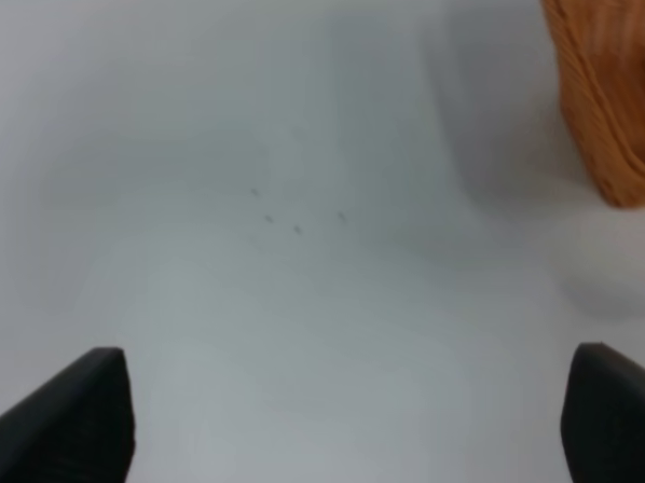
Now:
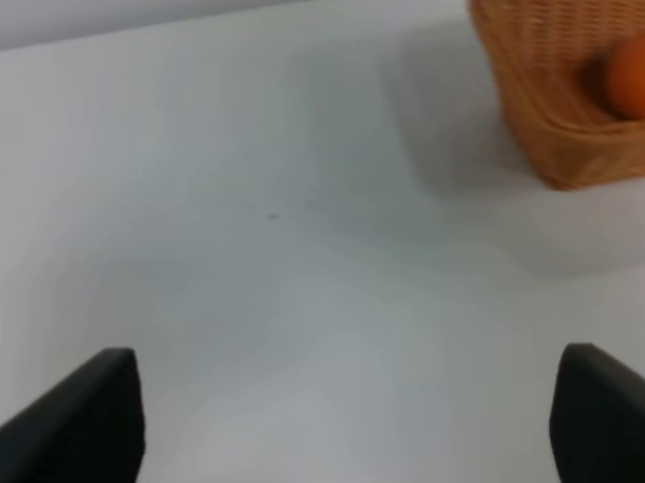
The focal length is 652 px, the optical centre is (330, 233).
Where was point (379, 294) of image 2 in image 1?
[418, 331]
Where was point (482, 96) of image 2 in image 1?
[538, 79]
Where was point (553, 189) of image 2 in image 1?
[615, 207]
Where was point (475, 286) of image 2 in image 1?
[524, 326]
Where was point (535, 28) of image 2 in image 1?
[612, 12]
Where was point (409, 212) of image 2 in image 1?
[452, 229]
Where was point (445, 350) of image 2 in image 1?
[491, 404]
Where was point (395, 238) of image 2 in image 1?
[436, 262]
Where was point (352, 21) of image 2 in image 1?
out of view
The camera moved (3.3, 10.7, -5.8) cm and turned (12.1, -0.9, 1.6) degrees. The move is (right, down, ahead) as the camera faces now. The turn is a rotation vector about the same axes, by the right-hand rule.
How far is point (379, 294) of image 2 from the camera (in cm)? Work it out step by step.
Match in image 1: (418, 331)
Lens distortion: small
Without the rotation = (418, 331) rotated by (-12.1, 0.9, -1.6) degrees = (439, 476)
Disparity in y = 476 - 294 = 182 px
Pixels from centre = 476 - 233 = 243 px
Depth = (focal length * move down - pixels from centre * move ahead) / disparity = (652 * 10.7 - 243 * (-5.8)) / 182 = (6976.4 - (-1409.4)) / 182 = 8385.8 / 182 = 46.1 cm
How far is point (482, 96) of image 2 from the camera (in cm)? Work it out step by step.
Match in image 1: (538, 79)
Lens distortion: small
Without the rotation = (538, 79) rotated by (-12.1, 0.9, -1.6) degrees = (541, 213)
Disparity in y = 213 - 96 = 117 px
Pixels from centre = 213 - 233 = -20 px
Depth = (focal length * move down - pixels from centre * move ahead) / disparity = (652 * 10.7 - (-20) * (-5.8)) / 117 = (6976.4 - 116) / 117 = 6860.4 / 117 = 58.6 cm
